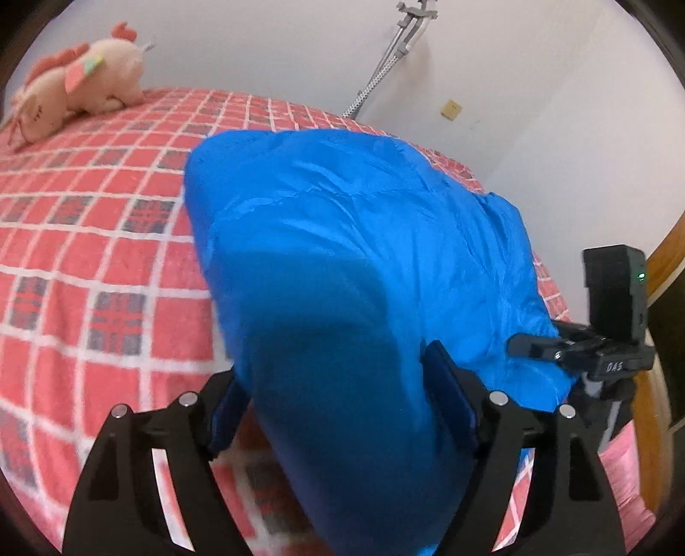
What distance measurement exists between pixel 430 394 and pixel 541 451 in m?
0.054

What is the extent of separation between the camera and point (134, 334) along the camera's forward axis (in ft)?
0.386

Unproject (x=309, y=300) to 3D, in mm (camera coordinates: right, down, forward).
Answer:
(-14, 7, 104)

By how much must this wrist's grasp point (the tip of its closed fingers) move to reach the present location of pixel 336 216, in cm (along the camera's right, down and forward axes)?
(-0.4, -7.0, 0.9)

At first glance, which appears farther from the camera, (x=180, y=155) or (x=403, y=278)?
(x=180, y=155)

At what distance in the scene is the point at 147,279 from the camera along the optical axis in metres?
0.142

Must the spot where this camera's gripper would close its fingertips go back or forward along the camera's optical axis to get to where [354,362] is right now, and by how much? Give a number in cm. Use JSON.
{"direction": "back", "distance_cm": 3.7}

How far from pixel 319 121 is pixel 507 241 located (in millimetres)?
474

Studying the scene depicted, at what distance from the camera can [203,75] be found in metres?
0.611

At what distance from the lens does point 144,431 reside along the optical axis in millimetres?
54

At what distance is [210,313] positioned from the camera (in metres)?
0.151

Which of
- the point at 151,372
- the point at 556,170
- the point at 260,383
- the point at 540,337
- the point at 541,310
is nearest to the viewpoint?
the point at 260,383

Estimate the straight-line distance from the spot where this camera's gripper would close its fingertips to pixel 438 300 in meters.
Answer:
0.057

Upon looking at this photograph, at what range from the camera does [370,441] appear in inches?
3.03

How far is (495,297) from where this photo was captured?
15.3 centimetres

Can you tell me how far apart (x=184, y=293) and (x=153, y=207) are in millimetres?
98

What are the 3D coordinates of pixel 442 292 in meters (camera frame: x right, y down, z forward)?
(0.054, 0.006, 0.140)

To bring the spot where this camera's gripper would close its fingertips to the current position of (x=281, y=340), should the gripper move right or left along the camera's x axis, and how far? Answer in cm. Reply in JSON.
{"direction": "left", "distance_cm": 2.3}

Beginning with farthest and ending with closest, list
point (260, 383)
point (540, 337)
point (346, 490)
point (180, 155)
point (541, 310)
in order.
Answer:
point (180, 155), point (541, 310), point (540, 337), point (260, 383), point (346, 490)

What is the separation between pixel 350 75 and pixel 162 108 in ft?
2.400

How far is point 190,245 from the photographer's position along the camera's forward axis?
0.573 ft

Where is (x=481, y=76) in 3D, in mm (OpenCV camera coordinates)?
(620, -930, 801)

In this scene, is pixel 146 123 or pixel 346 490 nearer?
pixel 346 490

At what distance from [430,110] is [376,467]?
1.258 meters

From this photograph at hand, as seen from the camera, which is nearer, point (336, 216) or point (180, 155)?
point (336, 216)

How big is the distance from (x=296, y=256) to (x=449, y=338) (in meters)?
0.090

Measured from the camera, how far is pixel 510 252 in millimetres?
173
